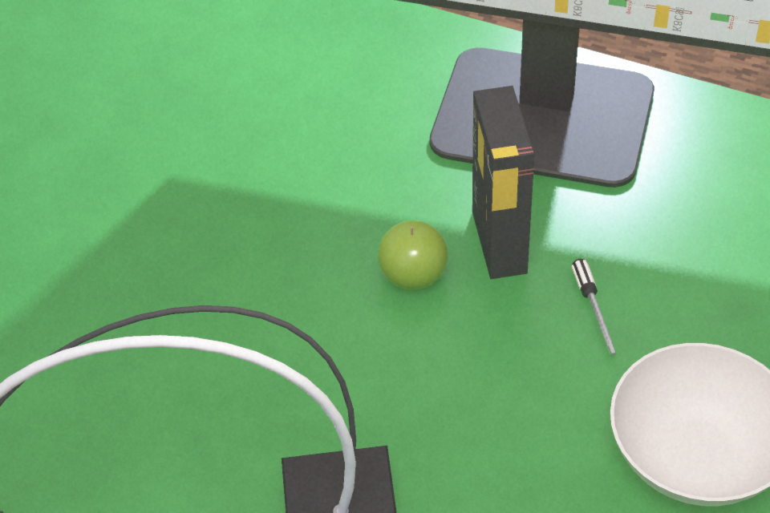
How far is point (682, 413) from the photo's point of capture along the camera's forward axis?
1.310 meters

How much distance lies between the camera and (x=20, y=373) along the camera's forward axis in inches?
41.55

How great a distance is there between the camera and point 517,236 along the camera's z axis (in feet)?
4.521

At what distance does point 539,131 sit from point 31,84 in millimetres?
570

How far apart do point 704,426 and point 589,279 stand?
185 millimetres

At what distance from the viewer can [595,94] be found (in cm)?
156.7

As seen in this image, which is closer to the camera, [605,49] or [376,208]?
[376,208]

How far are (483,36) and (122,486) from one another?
67.3cm

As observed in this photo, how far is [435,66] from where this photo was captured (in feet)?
5.314

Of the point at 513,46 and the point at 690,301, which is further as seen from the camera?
the point at 513,46

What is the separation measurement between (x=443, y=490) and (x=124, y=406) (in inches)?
12.11

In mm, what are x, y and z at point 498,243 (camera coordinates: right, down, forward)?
(108, -13, 1382)

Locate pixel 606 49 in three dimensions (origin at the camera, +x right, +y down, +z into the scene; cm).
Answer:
(38.9, -36.4, 254.8)

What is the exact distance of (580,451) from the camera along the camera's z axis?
1.295m

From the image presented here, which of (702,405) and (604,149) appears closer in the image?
(702,405)

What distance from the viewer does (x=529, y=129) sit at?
153.8 cm

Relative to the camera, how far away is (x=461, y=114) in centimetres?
155.6
